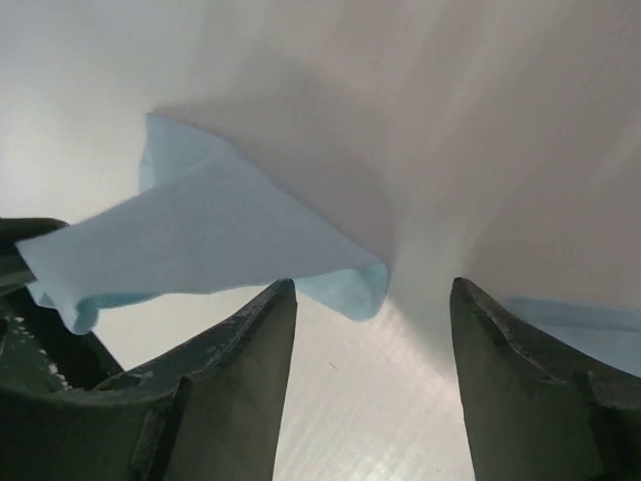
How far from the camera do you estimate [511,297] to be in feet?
0.455

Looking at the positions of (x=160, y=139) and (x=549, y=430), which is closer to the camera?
(x=549, y=430)

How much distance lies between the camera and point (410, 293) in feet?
0.521

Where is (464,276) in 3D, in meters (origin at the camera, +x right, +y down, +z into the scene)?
(0.046, 0.011, 0.147)

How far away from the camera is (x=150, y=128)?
0.229 meters

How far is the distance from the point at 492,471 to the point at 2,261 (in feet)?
0.384

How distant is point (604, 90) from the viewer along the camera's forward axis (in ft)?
0.391

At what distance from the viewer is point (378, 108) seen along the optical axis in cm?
16.0

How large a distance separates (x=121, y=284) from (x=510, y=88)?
117 mm

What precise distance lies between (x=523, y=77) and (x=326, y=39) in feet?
0.237

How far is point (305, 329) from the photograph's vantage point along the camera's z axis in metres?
0.187

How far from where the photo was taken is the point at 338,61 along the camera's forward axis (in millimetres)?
167

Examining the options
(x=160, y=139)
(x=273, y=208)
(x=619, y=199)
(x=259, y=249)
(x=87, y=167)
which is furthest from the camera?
(x=87, y=167)

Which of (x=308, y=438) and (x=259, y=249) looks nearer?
(x=259, y=249)

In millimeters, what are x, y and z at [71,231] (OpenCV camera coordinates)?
(-61, -2, 127)

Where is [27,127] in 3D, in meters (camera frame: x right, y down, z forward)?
(-0.165, -0.064, 0.291)

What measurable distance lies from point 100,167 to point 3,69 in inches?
4.24

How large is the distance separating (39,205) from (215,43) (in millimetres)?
158

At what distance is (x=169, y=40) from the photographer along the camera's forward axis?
0.217 metres

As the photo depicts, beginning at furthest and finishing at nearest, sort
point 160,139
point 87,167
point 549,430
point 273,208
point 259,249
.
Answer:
point 87,167, point 160,139, point 273,208, point 259,249, point 549,430

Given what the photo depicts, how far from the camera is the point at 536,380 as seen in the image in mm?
72

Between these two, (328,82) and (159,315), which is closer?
(328,82)

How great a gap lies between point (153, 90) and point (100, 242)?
0.397ft
